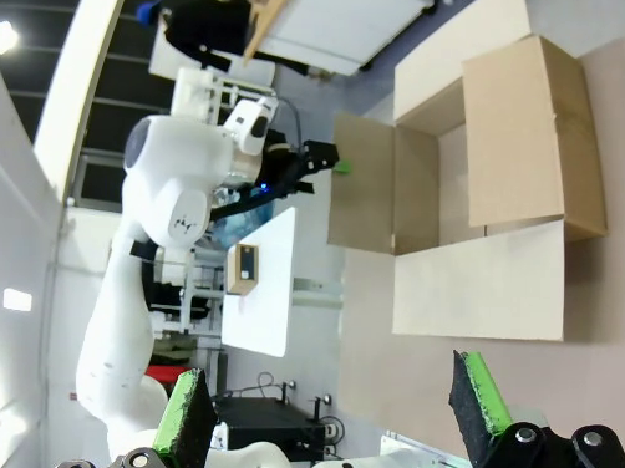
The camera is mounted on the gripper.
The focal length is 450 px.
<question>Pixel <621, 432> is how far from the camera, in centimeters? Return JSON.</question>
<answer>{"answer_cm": 42.3}</answer>
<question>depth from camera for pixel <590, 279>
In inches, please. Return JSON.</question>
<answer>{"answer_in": 20.9}</answer>
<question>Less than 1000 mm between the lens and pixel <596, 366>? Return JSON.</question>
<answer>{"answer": true}</answer>
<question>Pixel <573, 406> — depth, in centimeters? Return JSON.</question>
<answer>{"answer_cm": 51.3}</answer>
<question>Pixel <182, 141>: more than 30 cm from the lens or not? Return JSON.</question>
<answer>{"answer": true}</answer>
